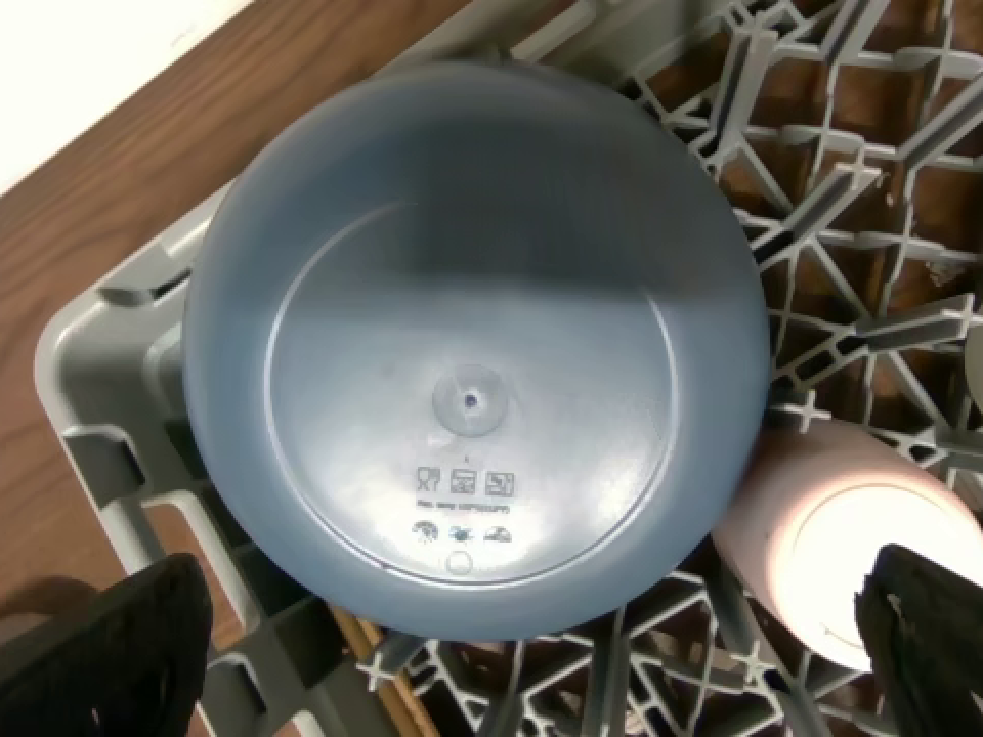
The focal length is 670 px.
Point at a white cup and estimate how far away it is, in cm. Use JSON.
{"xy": [838, 498], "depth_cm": 17.8}
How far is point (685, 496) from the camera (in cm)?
19.8
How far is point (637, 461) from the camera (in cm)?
19.3
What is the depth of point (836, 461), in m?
0.187
